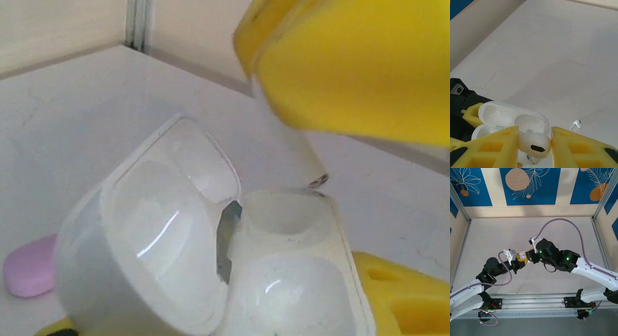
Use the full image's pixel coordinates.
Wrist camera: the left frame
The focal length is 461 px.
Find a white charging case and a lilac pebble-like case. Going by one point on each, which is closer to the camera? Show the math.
White charging case: at (284, 300), depth ≈ 5.9 cm
Lilac pebble-like case: at (28, 267), depth ≈ 36.2 cm
Compare the depths: 5.9 < 36.2
Closer: white charging case
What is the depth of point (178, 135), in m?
0.08
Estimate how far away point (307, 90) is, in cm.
6.9
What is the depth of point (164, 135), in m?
0.08
